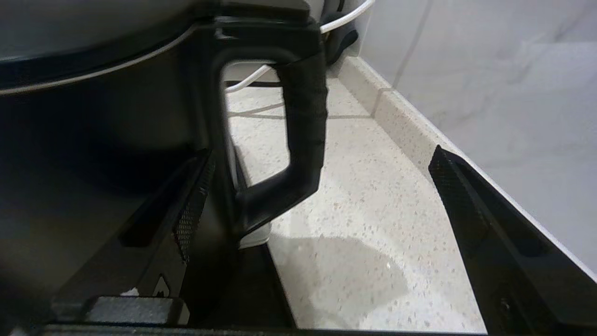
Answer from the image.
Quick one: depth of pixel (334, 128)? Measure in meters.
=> 0.385 m
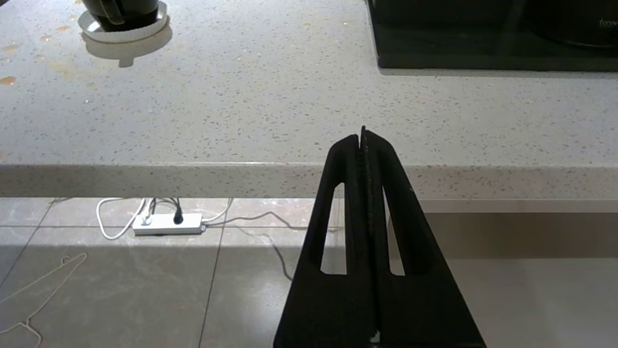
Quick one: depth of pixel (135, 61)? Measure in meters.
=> 0.397 m
